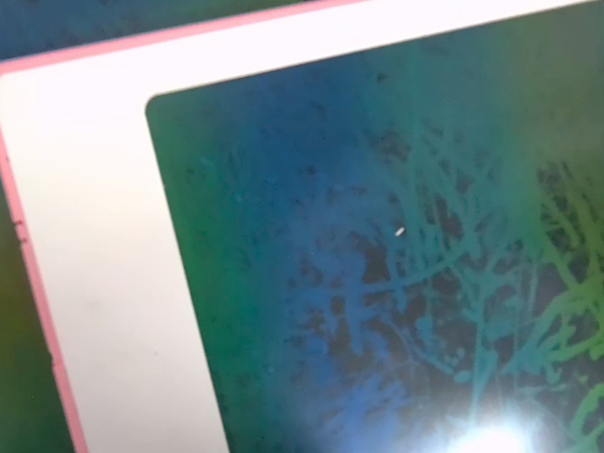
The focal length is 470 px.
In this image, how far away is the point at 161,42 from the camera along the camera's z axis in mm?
98

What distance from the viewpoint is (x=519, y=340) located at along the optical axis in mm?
118

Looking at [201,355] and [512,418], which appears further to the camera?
[512,418]

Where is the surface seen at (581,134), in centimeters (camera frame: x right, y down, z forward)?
(6.6, -2.0, 12.8)

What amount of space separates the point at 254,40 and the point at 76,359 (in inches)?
2.84

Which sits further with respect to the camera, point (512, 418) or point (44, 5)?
point (512, 418)

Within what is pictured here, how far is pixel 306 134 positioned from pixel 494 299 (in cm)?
5.7

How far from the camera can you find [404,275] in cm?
11.0

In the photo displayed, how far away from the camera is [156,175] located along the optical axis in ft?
0.310

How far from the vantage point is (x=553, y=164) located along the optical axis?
125 mm

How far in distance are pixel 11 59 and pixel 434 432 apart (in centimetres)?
11.7

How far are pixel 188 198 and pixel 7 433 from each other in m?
0.057

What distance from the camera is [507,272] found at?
0.118 m

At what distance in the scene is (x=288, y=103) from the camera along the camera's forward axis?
0.105m

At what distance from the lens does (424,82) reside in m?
0.116

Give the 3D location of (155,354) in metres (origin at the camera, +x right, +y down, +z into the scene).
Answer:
(-0.030, 0.025, 0.090)

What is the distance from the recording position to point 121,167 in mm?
92

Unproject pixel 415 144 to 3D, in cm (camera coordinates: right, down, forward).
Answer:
(2.5, -1.6, 11.4)
